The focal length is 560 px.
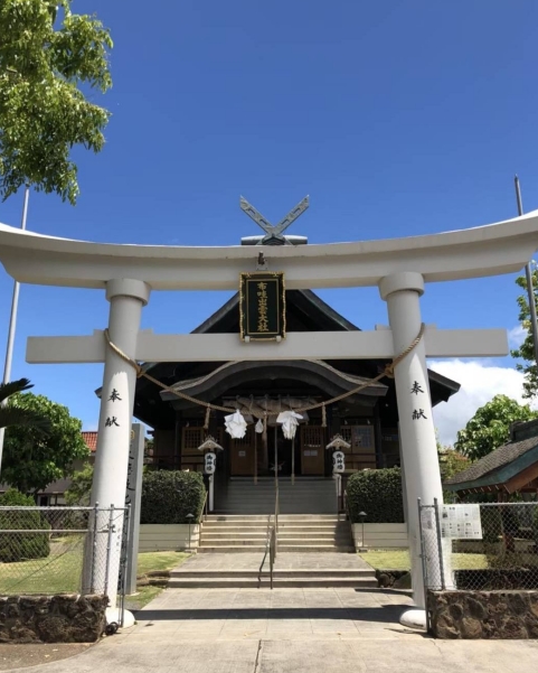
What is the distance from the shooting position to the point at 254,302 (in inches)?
342

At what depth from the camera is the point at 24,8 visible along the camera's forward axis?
6501mm

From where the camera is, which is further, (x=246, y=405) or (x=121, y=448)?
(x=246, y=405)

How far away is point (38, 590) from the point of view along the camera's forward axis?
29.7 feet

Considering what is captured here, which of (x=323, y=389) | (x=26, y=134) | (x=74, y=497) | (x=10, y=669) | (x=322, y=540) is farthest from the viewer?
(x=74, y=497)

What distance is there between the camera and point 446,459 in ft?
78.0

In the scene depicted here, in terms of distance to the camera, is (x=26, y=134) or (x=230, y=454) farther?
(x=230, y=454)

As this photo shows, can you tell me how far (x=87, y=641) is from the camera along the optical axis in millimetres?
6753

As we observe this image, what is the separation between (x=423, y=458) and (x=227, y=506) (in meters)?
11.4

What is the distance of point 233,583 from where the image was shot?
444 inches

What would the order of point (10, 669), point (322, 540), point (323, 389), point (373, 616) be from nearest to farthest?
point (10, 669), point (373, 616), point (322, 540), point (323, 389)

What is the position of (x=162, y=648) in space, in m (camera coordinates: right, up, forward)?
(-1.22, -3.59, 6.41)

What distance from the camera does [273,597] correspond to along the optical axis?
10036 mm

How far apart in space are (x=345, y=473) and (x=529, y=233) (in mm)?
11975

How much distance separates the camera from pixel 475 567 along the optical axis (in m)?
11.3

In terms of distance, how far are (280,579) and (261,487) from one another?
7.97 meters

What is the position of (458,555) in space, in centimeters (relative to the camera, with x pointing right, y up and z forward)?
(455, -528, 1352)

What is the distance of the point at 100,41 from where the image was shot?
7.71 metres

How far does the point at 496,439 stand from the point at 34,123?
22.8 m

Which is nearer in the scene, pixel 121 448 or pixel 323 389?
pixel 121 448

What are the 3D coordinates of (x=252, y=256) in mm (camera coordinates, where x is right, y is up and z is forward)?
(-267, 1258, 8919)

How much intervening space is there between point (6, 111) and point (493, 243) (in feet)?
23.2

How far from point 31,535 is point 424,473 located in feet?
35.6
